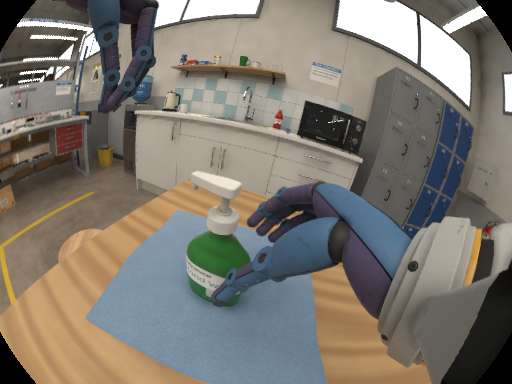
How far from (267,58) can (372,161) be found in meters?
1.449

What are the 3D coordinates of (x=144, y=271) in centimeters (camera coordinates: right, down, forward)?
(-16.6, 11.9, 20.7)

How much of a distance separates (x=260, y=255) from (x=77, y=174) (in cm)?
306.3

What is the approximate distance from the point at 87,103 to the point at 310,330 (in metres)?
4.879

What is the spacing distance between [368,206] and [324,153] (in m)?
1.206

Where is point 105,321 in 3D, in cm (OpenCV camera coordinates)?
(-18.2, 15.7, 11.4)

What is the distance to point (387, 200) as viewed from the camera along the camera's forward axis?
127.0 cm

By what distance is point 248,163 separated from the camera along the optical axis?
1.334 metres

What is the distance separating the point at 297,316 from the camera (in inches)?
7.84

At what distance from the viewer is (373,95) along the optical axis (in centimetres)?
134.1

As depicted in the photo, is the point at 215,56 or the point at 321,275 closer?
the point at 321,275

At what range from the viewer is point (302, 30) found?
125.5 centimetres

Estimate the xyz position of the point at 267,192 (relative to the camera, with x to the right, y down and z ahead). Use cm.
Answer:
(9.1, 0.4, 138.2)

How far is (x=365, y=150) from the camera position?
1.429m

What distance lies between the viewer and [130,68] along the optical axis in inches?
3.91

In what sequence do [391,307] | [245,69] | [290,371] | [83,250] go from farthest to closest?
[245,69] → [83,250] → [290,371] → [391,307]

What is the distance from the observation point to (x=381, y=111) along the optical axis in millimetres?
1156

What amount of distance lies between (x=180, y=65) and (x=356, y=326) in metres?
2.323

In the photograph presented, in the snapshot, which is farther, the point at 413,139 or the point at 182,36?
the point at 182,36

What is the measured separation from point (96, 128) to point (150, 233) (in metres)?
3.372

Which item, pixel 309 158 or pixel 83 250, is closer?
pixel 83 250

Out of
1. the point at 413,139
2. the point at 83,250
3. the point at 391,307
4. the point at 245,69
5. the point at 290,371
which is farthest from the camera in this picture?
the point at 245,69

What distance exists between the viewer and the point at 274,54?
1438 mm
